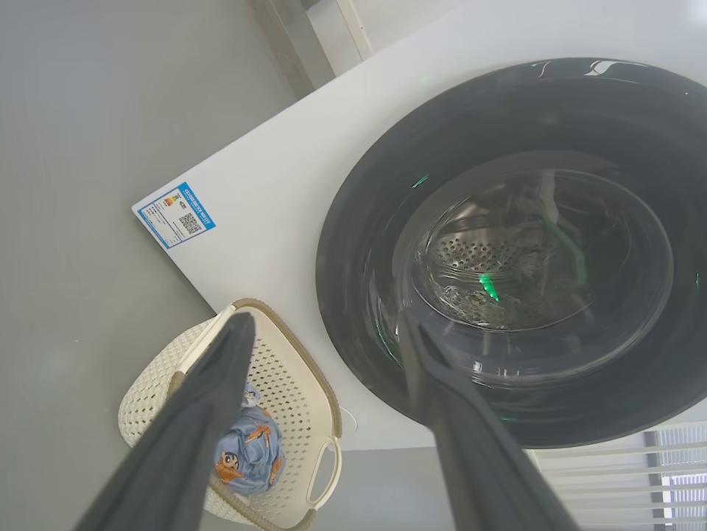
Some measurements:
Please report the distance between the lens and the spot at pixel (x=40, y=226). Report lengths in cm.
Somewhere near 38.7 centimetres.
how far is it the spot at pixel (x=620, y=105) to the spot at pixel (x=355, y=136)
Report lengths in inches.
Estimated: 8.7 inches.
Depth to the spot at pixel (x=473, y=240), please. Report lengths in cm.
Its depth is about 47.4 centimetres.
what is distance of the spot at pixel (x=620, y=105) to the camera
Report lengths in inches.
Around 11.4 inches.
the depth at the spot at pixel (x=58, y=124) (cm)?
It's about 43.2 centimetres away.
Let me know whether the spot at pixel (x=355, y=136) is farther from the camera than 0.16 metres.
Yep.
